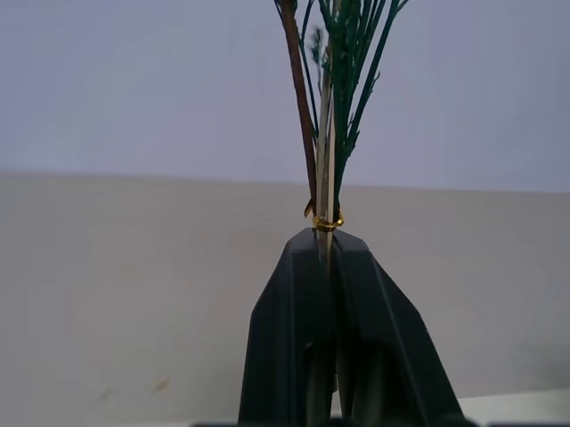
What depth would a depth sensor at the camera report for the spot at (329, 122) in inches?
3.4 inches.
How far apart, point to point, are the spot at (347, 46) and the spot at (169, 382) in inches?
12.7 inches.
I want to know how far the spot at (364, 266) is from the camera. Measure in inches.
3.0 inches.
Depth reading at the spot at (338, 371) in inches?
2.8 inches.
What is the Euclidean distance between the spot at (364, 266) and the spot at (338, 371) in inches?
0.9 inches.
